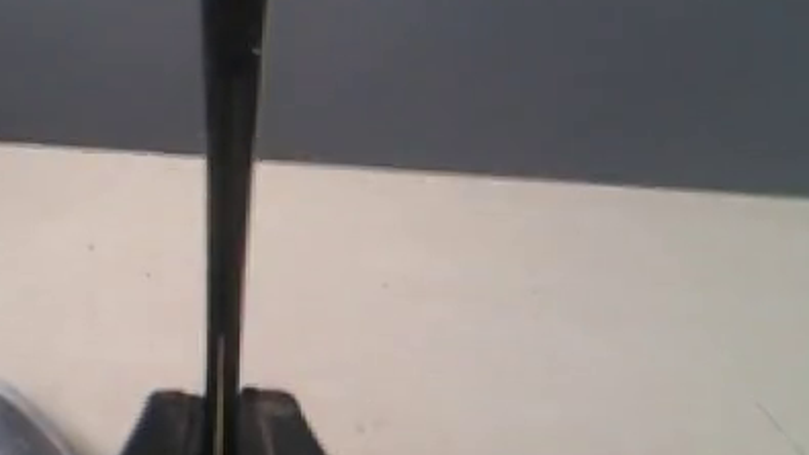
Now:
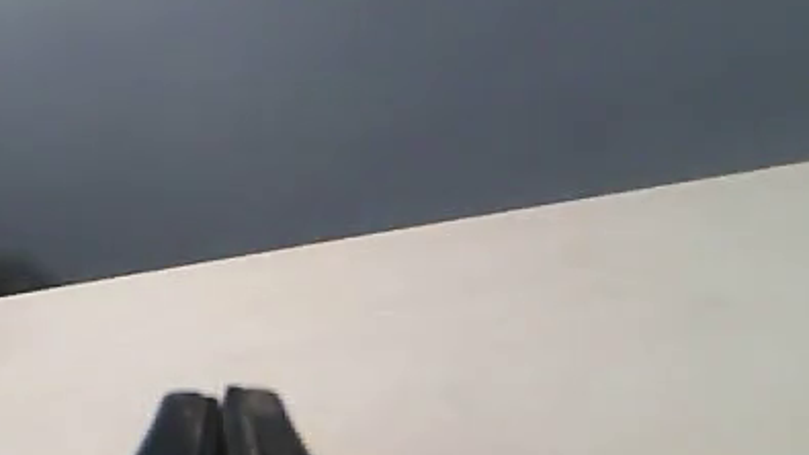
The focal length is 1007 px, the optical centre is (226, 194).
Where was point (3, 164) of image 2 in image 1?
[89, 51]
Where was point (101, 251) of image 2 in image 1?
hidden
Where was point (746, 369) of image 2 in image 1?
out of view
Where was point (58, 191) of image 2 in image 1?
[143, 100]
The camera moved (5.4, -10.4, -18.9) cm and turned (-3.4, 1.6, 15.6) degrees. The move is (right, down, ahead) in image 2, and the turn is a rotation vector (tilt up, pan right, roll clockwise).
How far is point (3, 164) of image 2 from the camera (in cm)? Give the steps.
In image 1: (89, 51)
Lens distortion: small
Corrected for the turn = (89, 51) rotated by (3.4, -1.6, -15.6) degrees = (17, 36)
Shift in y = 36 - 164 = -128 px
Pixels from centre = 36 - 194 = -158 px
Depth = (focal length * move down - pixels from centre * move ahead) / shift = (1007 * (-10.4) - (-158) * (-18.9)) / (-128) = (-10472.8 - 2986.2) / (-128) = -13459 / (-128) = 105.1 cm
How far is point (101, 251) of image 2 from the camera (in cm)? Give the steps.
In image 1: hidden, so can't triangulate
Depth by eye ≈ 109.5 cm
